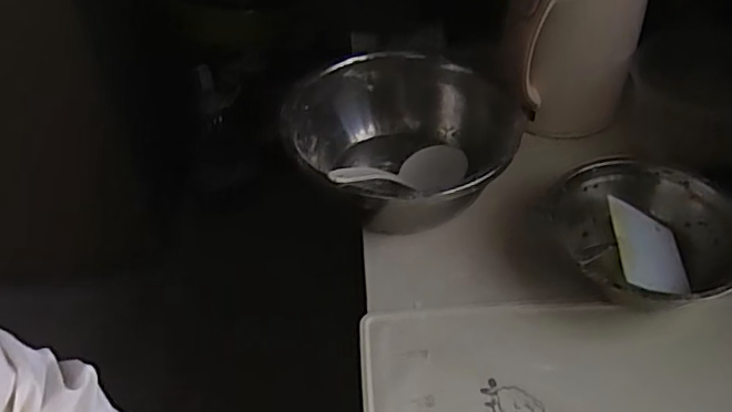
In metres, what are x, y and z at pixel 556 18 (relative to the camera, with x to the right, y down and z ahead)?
(0.194, -0.191, 0.651)

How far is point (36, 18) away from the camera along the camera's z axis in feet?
4.006

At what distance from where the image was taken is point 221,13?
1.421 meters

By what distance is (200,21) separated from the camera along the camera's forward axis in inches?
55.53

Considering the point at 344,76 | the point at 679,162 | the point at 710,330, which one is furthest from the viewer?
the point at 344,76

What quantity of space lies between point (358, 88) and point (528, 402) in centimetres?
39.6

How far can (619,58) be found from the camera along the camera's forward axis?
707mm

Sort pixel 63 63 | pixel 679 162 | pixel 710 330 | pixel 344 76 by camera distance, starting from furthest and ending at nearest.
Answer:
1. pixel 63 63
2. pixel 344 76
3. pixel 679 162
4. pixel 710 330

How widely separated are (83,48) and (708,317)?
121.7 centimetres

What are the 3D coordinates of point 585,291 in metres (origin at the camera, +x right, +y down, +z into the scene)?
(0.210, 0.082, 0.612)

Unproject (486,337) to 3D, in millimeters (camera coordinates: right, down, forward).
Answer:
(111, 121, 590)

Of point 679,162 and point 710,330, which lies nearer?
point 710,330

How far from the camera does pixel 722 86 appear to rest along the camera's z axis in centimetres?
65.4

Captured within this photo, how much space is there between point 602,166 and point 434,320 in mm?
236

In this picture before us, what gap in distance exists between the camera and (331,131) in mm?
750

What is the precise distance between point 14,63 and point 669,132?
3.970 ft

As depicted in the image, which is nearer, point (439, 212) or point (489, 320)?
point (489, 320)

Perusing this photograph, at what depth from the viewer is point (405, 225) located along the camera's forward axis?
0.682m

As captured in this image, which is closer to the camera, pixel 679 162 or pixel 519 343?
pixel 519 343

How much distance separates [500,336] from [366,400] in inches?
5.41

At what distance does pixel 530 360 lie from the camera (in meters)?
0.571

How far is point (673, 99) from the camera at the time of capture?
688 mm

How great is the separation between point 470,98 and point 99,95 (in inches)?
39.19
